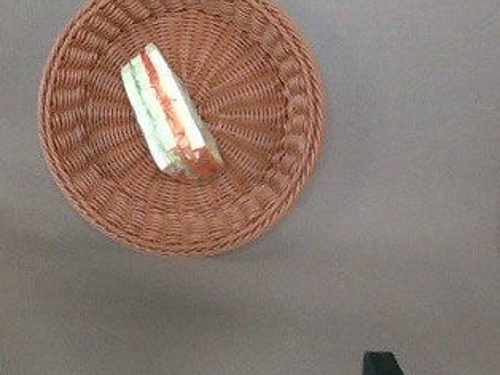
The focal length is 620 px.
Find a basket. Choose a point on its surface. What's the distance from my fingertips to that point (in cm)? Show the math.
Where the fingertips would meet: at (186, 361), depth ~ 16.3 cm
Basket: at (244, 63), depth ~ 66.2 cm
Ahead = object depth - fingertip depth = 66.2 - 16.3 = 49.9 cm
Right of the fingertips ~ 2.5 cm
Down from the fingertips ~ -15.9 cm
Total distance = sqrt(ahead**2 + right**2 + down**2) = sqrt(49.9**2 + 2.5**2 + (-15.9)**2) = 52.4 cm
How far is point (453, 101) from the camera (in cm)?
67.4
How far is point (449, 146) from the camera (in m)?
0.681
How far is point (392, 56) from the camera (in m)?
0.670
